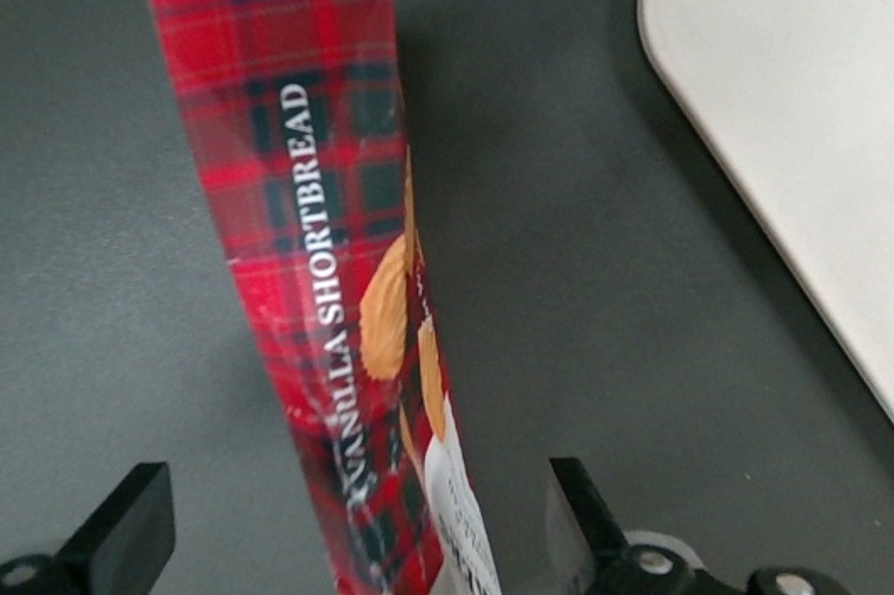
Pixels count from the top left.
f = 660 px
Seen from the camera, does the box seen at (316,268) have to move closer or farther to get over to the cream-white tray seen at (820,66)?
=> farther
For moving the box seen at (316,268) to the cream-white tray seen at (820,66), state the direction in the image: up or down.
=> up
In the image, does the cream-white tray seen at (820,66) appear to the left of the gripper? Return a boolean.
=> false
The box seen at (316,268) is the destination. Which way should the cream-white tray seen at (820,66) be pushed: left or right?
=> left
